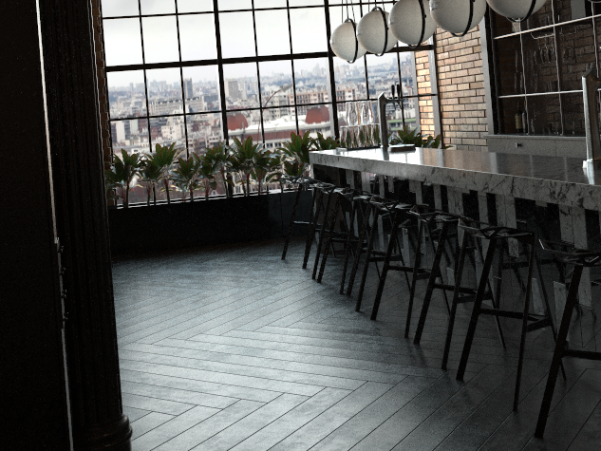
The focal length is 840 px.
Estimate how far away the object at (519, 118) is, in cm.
812.9
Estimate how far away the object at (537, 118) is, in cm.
778.3
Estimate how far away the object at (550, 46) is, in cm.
730.1
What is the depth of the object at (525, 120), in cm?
793.5
